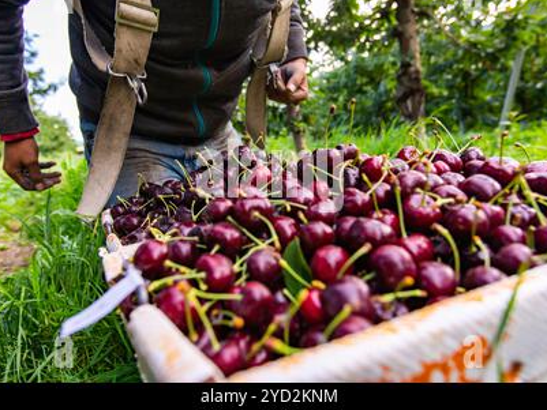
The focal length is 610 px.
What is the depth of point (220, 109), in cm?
120.0
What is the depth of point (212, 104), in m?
1.178
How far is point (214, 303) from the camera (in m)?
0.565
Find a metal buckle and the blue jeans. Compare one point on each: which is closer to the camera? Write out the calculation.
Metal buckle: pixel (137, 22), depth: about 90.4 cm
Blue jeans: pixel (154, 158), depth: about 114.1 cm
Compare the depths: 90.4 < 114.1
Answer: metal buckle
